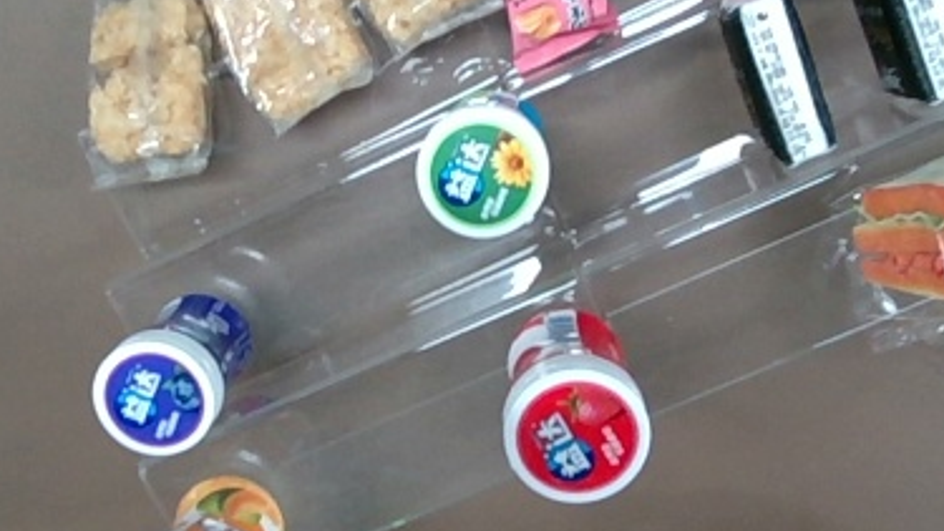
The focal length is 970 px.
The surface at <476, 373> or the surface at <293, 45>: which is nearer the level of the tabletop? the surface at <476, 373>
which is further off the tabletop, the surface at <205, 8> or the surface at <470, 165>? the surface at <470, 165>
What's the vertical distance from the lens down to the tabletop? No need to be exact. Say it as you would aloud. fifty-seven centimetres
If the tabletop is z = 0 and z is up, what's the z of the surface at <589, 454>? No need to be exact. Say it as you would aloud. twenty-three centimetres
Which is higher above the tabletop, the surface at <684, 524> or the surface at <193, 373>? the surface at <193, 373>
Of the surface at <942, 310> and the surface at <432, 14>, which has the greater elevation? the surface at <942, 310>
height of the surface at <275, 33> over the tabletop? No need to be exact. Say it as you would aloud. four centimetres
